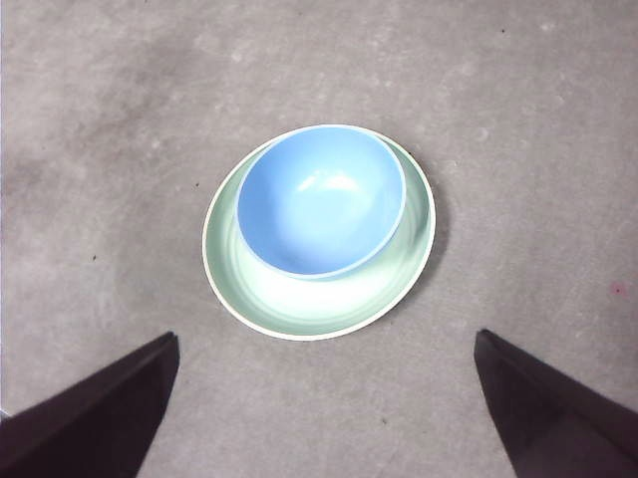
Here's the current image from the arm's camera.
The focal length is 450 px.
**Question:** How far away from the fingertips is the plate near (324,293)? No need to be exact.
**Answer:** Around 25 centimetres, I'd say.

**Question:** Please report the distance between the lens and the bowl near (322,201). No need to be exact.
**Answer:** Approximately 41 centimetres.

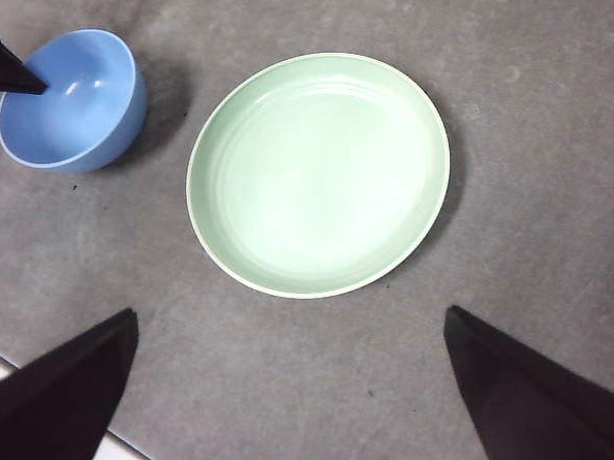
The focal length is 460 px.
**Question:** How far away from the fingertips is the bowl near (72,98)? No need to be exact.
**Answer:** Around 42 centimetres, I'd say.

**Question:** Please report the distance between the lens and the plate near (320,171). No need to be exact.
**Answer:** Approximately 37 centimetres.

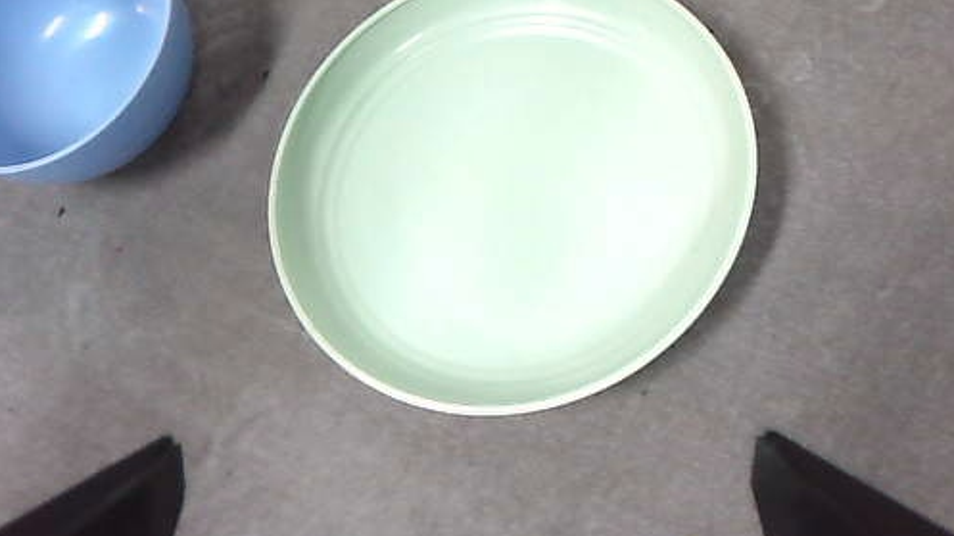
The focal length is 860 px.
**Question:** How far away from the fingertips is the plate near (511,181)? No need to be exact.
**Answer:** Around 25 centimetres, I'd say.

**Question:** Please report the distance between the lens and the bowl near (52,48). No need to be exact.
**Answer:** Approximately 45 centimetres.

